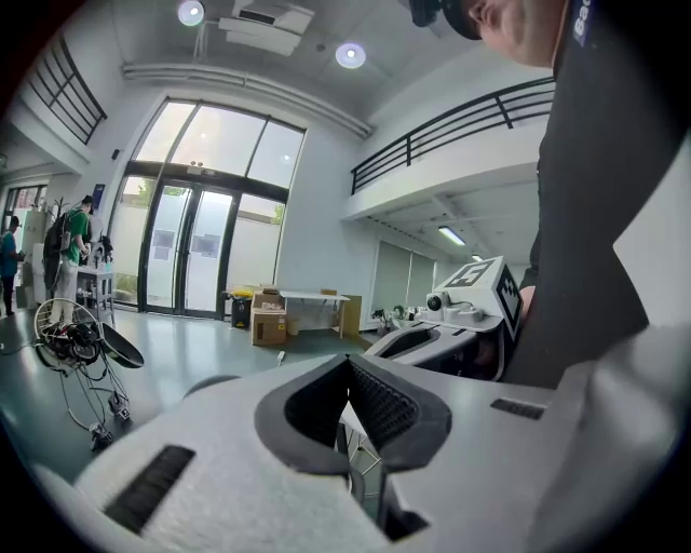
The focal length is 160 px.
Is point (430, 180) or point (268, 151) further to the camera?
point (268, 151)

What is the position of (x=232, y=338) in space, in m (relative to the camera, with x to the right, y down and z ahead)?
(-1.634, 0.914, 1.979)

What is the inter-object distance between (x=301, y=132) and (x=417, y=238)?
13.589 ft

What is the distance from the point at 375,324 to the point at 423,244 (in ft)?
10.084

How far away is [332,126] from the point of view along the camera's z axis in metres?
2.978

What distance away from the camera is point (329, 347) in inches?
94.17

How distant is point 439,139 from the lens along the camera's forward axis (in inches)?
67.23

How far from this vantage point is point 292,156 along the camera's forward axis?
2.830 m

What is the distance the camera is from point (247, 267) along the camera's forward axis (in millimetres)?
2634

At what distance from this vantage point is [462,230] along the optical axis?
10.205ft

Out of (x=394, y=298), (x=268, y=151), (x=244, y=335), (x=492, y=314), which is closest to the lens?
(x=492, y=314)

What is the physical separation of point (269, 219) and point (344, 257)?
5.525ft

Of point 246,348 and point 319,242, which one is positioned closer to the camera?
point 246,348

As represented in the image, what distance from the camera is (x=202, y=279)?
225.3 centimetres

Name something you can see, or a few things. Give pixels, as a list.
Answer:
- railed balcony (454,124)

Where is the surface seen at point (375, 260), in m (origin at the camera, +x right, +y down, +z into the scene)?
(0.703, -0.352, 3.932)

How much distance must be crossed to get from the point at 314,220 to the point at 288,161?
139.6 cm

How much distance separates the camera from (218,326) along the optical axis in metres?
2.167
